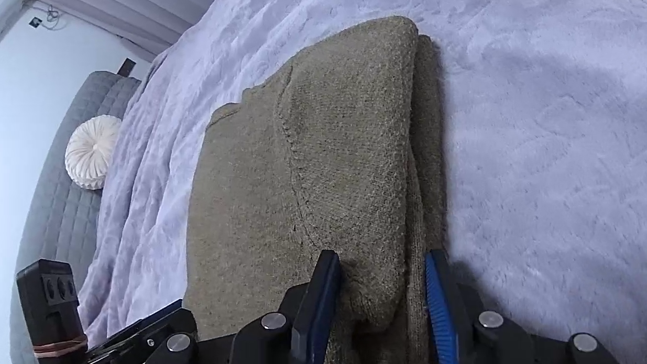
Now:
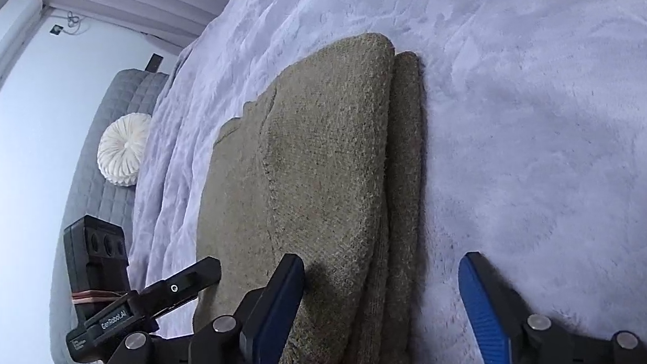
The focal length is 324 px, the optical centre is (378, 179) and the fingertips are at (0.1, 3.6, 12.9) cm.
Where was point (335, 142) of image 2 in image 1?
[366, 93]
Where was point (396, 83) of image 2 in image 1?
[418, 56]
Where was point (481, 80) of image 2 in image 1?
[496, 52]
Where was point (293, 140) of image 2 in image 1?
[319, 101]
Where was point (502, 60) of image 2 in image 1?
[513, 38]
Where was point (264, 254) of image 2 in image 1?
[287, 211]
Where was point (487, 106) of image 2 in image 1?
[502, 70]
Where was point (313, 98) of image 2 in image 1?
[341, 62]
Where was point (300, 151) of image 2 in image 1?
[327, 108]
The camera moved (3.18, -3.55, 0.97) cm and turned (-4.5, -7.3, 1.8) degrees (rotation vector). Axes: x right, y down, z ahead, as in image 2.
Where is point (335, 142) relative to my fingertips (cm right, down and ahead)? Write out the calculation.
In image 1: (366, 93)
Lens distortion: small
Without the rotation = (366, 93) rotated by (4.5, 7.3, -1.8) degrees = (404, 65)
Parallax in y = 65 - 142 = -77 px
Pixels from centre = 65 - 179 = -114 px
Depth = (focal length · move down - pixels from centre · move ahead) / parallax = (324 · (-3.55) - (-114) · 0.97) / (-77) = (-1150.2 - (-110.58)) / (-77) = -1039.62 / (-77) = 13.5 cm
Right of the camera = (x - centre x) · depth / focal length = (335 - 378) · 13.5 / 324 = -1.8 cm
Down from the camera = (y - centre y) · depth / focal length = (142 - 179) · 13.5 / 324 = -1.5 cm
Offset = (right, down, depth) - fingertips = (-1.8, -1.5, 13.5) - (0.1, 3.6, 12.9) = (-1.9, -5.1, 0.6) cm
Would the fingertips close on that exact spot? no
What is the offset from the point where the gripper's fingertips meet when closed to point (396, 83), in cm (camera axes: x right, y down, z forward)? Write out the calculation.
In image 1: (418, 56)
Lens distortion: small
Without the rotation = (418, 56) rotated by (4.5, 7.3, -1.8) degrees = (458, 21)
Parallax in x = 458 - 396 = 62 px
Pixels from centre = 458 - 378 = 80 px
Depth = (focal length · move right - pixels from centre · move ahead) / parallax = (324 · 3.18 - 80 · 0.97) / 62 = (1030.32 - 77.6) / 62 = 952.72 / 62 = 15.4 cm
Right of the camera = (x - centre x) · depth / focal length = (396 - 378) · 15.4 / 324 = 0.9 cm
Down from the camera = (y - centre y) · depth / focal length = (83 - 179) · 15.4 / 324 = -4.6 cm
Offset = (right, down, depth) - fingertips = (0.9, -4.6, 15.4) - (0.1, 3.6, 12.9) = (0.8, -8.2, 2.5) cm
Would the fingertips close on that exact spot? no
